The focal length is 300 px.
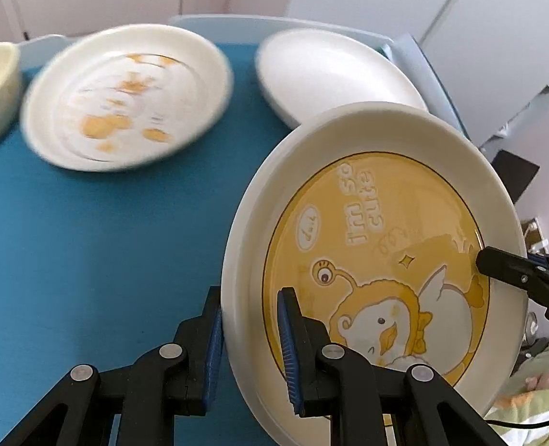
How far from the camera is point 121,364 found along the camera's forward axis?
6.18 inches

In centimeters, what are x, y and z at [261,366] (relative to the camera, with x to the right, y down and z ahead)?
(-0.5, 5.7, 10.8)

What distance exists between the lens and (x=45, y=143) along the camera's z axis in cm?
17.2

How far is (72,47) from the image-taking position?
0.205m

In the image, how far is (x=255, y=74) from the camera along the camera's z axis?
290mm

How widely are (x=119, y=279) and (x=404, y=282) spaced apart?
0.181m

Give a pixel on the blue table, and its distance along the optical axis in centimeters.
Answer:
(70,234), 18.0 centimeters

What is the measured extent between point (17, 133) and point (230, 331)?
0.907 ft

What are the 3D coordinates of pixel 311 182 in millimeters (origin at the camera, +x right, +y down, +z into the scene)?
(19, -20, 148)

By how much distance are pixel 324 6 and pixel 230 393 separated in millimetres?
557

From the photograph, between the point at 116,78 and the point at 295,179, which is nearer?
the point at 295,179

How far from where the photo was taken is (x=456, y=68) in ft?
1.798

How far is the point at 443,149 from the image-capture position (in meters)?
0.154

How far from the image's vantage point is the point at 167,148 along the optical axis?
0.657ft

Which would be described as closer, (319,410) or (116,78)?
(319,410)

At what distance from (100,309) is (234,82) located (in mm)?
243

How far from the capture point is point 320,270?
14.5cm

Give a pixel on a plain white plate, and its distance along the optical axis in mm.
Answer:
(330,71), 297 mm

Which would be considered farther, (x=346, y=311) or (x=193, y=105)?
(x=193, y=105)
